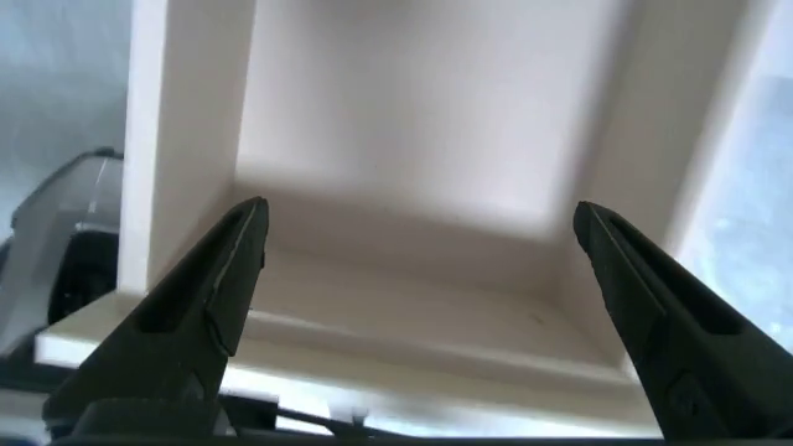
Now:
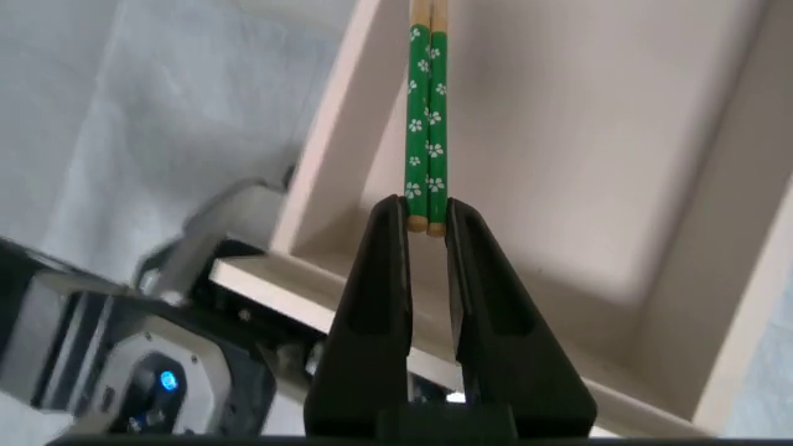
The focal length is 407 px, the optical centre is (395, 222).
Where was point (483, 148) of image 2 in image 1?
[376, 87]
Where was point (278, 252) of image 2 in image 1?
[128, 289]
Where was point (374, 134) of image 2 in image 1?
[233, 88]
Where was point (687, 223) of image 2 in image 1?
[601, 150]
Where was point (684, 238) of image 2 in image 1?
[600, 167]
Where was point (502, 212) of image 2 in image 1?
[408, 162]
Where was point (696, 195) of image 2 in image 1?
[610, 118]
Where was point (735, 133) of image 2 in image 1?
[649, 46]
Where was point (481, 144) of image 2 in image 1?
[372, 83]
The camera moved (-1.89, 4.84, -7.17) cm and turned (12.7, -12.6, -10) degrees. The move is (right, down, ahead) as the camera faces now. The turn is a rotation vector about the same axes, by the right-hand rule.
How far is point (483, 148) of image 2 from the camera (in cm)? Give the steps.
Same point in image 1: (376, 87)
Lens distortion: small
With the camera's turn undone = (376, 87) rotated by (-12.7, 12.6, 10) degrees = (480, 187)
Disparity in y = 187 − 148 = 39 px
Pixels from centre = 187 − 222 = -35 px
Depth = (focal length × move down − pixels from centre × move ahead) / disparity = (407 × 4.84 − (-35) × (-7.17)) / 39 = (1969.88 − 250.95) / 39 = 1718.93 / 39 = 44.1 cm
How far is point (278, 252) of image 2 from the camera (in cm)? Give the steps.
Same point in image 1: (128, 289)
Lens distortion: small
With the camera's turn undone = (128, 289) rotated by (-12.7, 12.6, 10) degrees = (218, 335)
Disparity in y = 335 − 252 = 83 px
Pixels from centre = 335 − 222 = 113 px
Depth = (focal length × move down − pixels from centre × move ahead) / disparity = (407 × 4.84 − 113 × (-7.17)) / 83 = (1969.88 − (-810.21)) / 83 = 2780.09 / 83 = 33.5 cm
